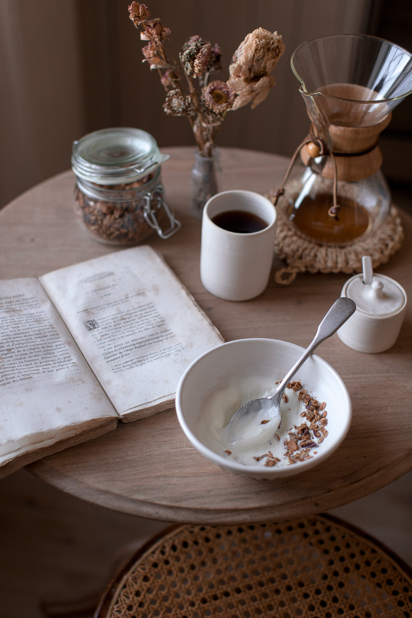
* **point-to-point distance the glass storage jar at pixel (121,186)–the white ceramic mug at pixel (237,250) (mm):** 149
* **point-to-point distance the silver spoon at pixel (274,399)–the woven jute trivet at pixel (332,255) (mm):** 219
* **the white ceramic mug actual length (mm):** 108
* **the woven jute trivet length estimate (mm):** 137
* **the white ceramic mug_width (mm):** 72
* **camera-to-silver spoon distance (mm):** 618
